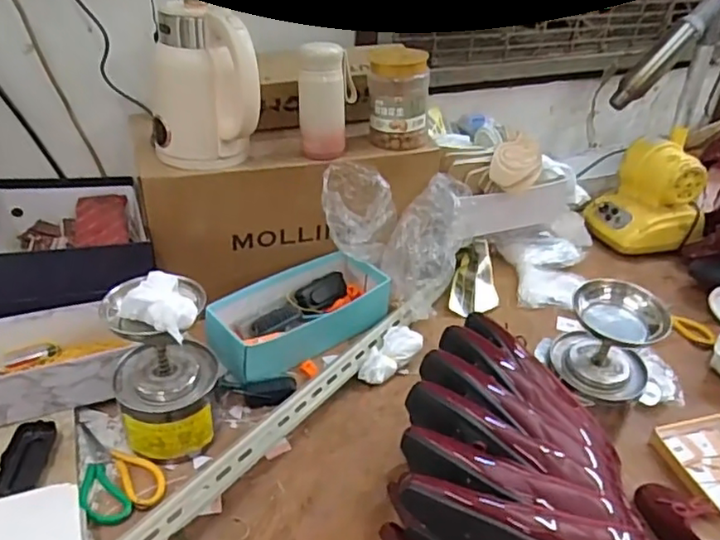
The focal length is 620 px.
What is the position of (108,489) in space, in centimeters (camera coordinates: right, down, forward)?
(-32.9, 28.6, 80.0)

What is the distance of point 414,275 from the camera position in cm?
109.6

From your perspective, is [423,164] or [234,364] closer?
[234,364]

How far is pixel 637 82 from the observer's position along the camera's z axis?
4.065ft

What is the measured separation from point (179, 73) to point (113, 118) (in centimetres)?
27.4

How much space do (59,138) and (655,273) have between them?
46.80 inches

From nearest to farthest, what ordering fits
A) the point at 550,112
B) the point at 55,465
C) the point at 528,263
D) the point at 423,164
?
1. the point at 55,465
2. the point at 423,164
3. the point at 528,263
4. the point at 550,112

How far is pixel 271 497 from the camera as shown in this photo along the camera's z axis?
81.7 cm

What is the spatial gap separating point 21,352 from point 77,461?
20.5cm

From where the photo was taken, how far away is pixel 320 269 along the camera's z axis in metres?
1.083

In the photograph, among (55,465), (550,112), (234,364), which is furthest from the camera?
(550,112)

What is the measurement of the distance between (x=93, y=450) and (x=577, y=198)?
1005mm

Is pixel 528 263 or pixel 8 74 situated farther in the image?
pixel 528 263

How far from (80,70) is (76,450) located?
0.618m

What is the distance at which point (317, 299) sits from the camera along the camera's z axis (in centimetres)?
106.1

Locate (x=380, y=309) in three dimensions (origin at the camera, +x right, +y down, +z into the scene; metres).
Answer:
(0.036, 0.068, 1.072)

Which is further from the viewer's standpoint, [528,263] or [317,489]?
[528,263]

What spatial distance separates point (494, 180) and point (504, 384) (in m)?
0.528

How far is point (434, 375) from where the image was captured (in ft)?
2.264

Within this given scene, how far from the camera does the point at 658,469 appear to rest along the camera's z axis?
88.4 cm

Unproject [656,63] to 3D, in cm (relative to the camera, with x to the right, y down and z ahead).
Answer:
(58.6, -40.8, 122.9)

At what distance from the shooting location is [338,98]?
0.971 m

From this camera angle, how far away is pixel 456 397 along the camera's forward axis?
0.647 m
